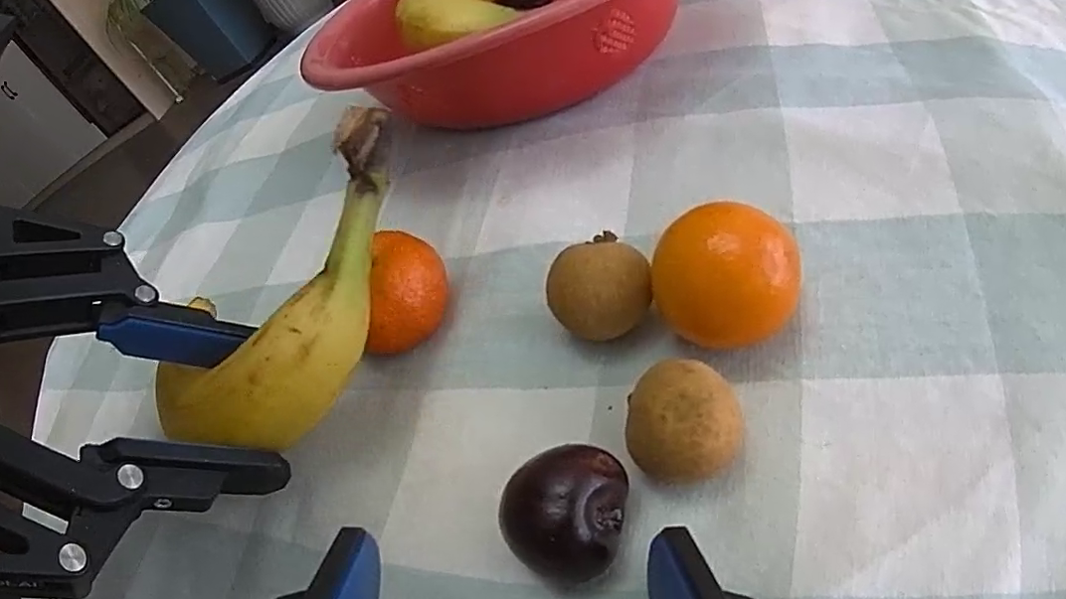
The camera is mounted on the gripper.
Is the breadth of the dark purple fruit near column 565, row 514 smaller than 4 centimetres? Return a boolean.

True

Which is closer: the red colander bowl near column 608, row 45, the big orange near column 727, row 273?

The big orange

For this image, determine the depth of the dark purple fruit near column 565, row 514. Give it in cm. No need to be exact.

12 centimetres

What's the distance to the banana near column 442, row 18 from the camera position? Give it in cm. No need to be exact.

19 centimetres

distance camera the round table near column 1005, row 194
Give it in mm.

131 millimetres

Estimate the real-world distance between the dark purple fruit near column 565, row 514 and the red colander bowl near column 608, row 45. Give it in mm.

169 millimetres

